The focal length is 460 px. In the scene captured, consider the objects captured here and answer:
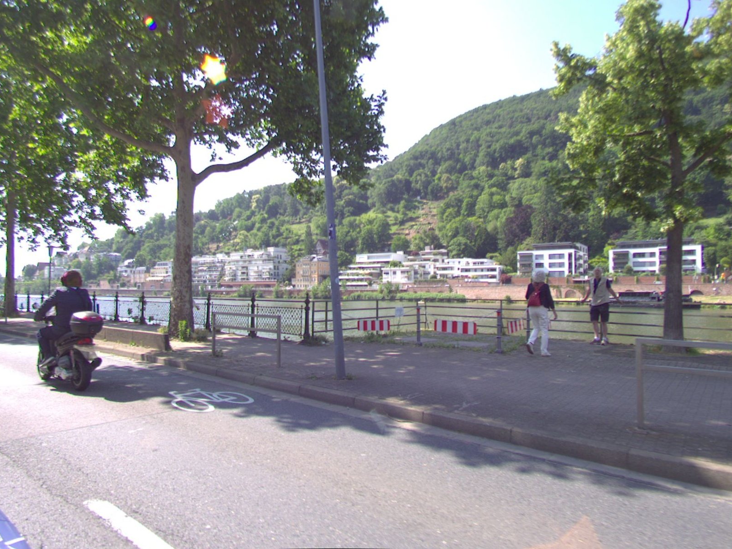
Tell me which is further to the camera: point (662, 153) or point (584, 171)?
point (584, 171)

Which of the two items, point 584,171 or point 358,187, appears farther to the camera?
point 358,187

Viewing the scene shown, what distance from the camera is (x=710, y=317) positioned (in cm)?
1048

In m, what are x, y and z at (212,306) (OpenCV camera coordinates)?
(-5.11, 1.03, 14.84)

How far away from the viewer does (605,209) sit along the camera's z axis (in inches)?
449

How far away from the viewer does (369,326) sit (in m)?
11.5

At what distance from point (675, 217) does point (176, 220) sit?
11713 mm

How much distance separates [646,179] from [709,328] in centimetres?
353

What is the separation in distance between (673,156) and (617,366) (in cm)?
502

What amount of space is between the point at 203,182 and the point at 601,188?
34.3ft

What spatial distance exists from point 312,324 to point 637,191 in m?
7.85

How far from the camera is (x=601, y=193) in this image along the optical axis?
11.3 metres

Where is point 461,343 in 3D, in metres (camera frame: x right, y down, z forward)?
(2.37, 1.68, 11.63)

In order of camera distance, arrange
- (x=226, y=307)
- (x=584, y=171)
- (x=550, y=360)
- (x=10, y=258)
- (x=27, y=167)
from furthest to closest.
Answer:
(x=10, y=258) → (x=27, y=167) → (x=226, y=307) → (x=584, y=171) → (x=550, y=360)

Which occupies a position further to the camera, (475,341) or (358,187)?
(358,187)

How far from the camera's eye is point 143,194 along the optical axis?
78.3 feet

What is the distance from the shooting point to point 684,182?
9.99 metres

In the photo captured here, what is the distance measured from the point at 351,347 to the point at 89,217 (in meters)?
23.2

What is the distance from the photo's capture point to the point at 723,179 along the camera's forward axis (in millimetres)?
10350

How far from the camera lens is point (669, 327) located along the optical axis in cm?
1100

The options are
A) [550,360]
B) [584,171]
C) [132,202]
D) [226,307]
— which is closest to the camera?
[550,360]

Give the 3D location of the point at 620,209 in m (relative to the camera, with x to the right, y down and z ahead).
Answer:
(6.23, -1.57, 11.64)

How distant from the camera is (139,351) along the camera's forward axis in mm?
9854
